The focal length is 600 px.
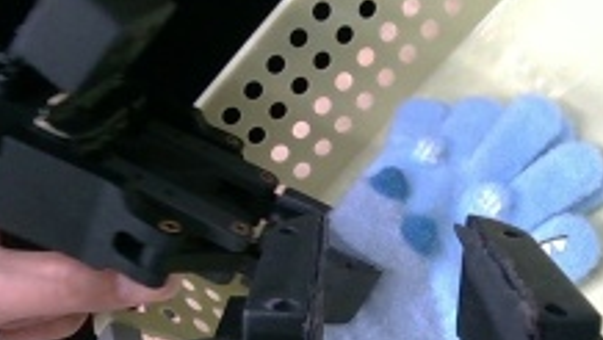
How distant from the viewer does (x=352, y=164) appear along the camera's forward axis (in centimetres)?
30.8

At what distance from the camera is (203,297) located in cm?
25.9

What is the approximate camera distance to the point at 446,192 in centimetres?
21.7

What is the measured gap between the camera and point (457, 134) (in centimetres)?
22.9

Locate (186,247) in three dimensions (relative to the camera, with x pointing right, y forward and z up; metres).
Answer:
(-0.032, 0.169, -0.022)

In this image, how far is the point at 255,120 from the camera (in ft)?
0.919

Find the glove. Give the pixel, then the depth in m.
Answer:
(482,183), 0.213 m

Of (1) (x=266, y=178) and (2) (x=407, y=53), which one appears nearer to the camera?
(1) (x=266, y=178)

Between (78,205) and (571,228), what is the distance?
0.502 ft

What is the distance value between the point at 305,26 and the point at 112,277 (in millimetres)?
139

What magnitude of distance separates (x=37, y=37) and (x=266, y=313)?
12.8cm

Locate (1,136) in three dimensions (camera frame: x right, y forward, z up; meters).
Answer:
(-0.079, 0.163, 0.008)

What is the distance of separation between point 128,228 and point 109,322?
0.085 meters

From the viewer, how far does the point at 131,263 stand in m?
0.167

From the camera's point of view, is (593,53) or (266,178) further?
(593,53)

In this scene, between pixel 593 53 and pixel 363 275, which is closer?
pixel 363 275

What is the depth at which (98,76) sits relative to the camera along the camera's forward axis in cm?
17.4

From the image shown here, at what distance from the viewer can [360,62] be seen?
11.23 inches
